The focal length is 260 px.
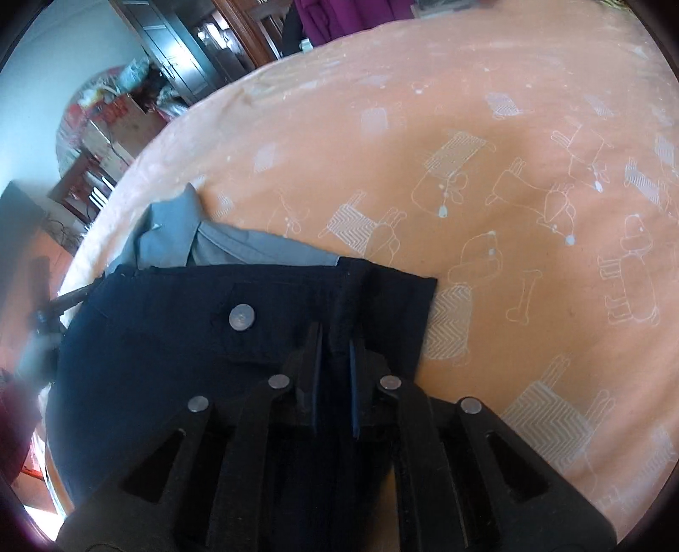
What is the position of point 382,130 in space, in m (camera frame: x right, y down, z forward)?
(0.037, -0.119, 0.193)

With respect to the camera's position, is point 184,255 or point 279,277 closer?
point 279,277

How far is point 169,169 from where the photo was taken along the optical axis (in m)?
0.43

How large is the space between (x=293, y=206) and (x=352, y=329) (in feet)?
0.37

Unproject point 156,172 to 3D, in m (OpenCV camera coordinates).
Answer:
(-0.440, -0.246, 0.485)

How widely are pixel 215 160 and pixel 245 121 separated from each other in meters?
0.11

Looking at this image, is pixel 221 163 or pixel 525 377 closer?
pixel 525 377

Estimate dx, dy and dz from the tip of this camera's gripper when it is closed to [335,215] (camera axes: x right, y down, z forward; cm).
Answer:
(-0.3, -7.3, 3.5)

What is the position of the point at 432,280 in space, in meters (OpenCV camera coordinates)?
(0.044, 0.003, 0.116)

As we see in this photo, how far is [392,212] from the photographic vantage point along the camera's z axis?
0.486 feet

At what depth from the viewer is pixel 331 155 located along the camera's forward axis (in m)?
0.20

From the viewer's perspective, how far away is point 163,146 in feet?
2.12

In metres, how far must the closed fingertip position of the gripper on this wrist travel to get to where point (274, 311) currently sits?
0.04

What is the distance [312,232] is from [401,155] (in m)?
0.09

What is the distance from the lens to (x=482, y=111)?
16.1cm

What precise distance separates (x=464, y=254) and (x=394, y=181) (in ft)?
0.23

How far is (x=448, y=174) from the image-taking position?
14.6 centimetres

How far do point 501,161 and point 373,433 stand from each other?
16.5 cm

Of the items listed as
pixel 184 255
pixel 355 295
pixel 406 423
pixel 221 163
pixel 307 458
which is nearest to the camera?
pixel 406 423

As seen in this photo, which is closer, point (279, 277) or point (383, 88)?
point (279, 277)

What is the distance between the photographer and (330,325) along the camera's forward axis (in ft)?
0.37

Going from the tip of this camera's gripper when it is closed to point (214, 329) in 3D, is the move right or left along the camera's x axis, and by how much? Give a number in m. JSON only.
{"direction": "left", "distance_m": 0.074}

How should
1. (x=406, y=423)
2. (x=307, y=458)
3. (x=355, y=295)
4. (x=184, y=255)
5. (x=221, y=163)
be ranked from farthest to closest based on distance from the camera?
(x=221, y=163) > (x=184, y=255) > (x=355, y=295) > (x=307, y=458) > (x=406, y=423)

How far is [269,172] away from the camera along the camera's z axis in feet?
0.75

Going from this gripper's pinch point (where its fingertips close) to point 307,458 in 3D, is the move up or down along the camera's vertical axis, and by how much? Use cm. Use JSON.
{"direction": "down", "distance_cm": 3.9}

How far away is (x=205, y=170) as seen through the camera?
0.31m
